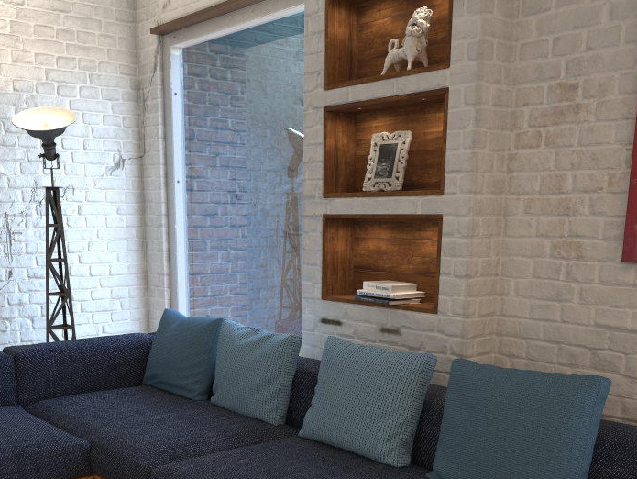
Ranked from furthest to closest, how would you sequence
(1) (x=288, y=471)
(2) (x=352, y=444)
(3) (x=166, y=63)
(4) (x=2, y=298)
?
1. (3) (x=166, y=63)
2. (4) (x=2, y=298)
3. (2) (x=352, y=444)
4. (1) (x=288, y=471)

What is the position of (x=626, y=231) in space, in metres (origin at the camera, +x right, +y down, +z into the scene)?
(0.99, -0.02, 2.68)

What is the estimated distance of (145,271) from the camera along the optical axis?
205 inches

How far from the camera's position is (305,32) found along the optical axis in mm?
3684

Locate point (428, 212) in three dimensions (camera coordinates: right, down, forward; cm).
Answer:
(41, -9, 314)

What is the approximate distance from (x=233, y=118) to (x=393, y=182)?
149 cm

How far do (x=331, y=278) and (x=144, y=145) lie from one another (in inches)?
80.7

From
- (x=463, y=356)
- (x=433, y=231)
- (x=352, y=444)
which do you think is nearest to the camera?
(x=352, y=444)

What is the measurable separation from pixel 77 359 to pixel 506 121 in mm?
2227

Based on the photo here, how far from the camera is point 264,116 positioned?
14.3 feet

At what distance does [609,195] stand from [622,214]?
8 cm

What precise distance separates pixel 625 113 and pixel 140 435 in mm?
2038

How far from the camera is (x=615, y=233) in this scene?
2.75 m

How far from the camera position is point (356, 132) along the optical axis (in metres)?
3.70

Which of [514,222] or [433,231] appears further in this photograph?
[433,231]

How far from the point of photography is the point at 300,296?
13.7ft

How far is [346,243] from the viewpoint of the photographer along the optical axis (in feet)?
12.1

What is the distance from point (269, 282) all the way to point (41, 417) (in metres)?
1.43

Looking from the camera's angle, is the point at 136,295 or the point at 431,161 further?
the point at 136,295

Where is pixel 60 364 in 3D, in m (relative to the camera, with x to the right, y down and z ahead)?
(-1.25, 0.59, 3.78)

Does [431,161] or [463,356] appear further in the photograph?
[431,161]

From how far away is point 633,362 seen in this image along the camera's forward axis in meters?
2.68

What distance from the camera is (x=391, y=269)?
3.53 m
